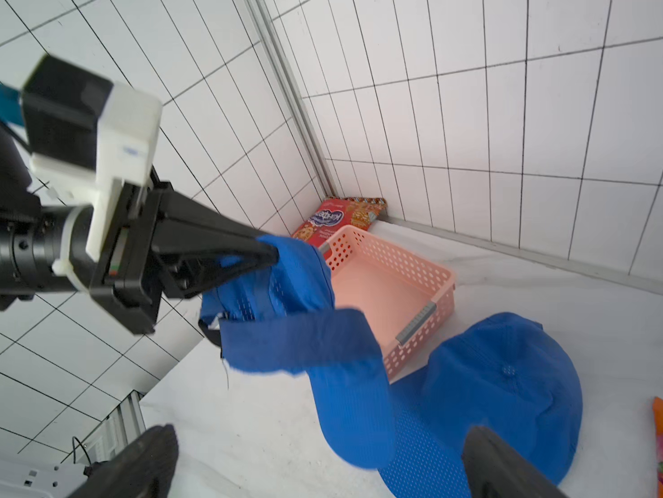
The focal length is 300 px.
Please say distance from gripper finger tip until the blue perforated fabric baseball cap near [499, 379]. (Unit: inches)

It measures 13.8 in.

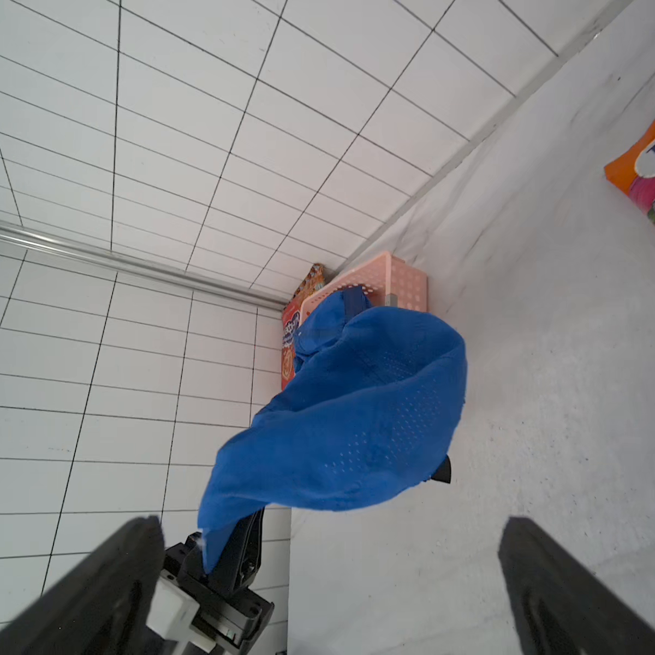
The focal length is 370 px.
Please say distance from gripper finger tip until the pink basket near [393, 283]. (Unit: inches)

It measures 16.8 in.

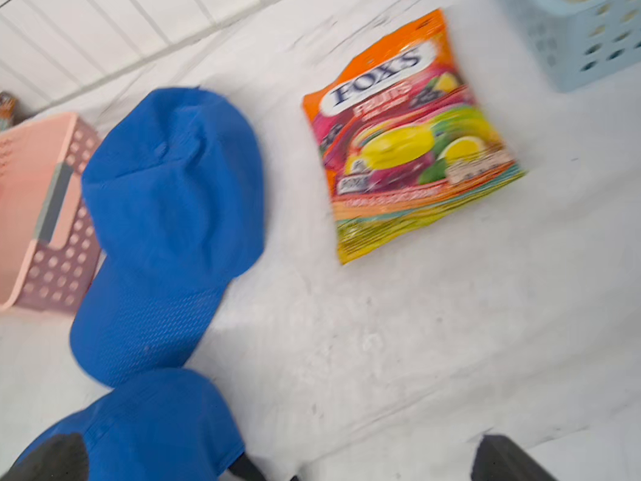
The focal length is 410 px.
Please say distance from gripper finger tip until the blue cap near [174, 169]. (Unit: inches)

It measures 10.5 in.

